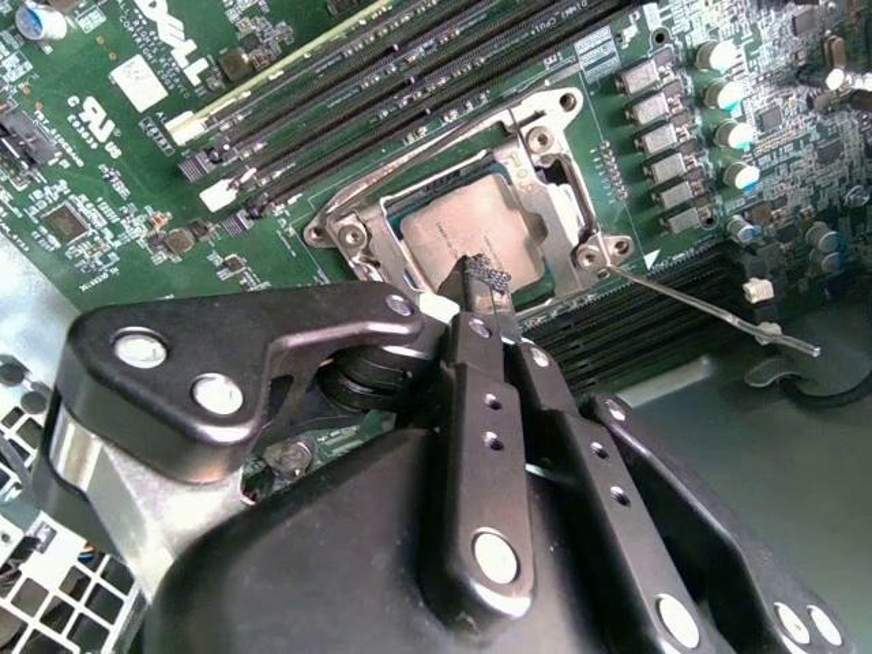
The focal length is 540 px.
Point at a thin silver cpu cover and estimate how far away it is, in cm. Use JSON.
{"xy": [570, 206], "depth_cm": 17.5}
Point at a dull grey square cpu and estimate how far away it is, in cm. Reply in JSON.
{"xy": [458, 232], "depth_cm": 18.3}
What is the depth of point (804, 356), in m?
0.202
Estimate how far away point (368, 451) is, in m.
0.081
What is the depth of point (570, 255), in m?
0.183
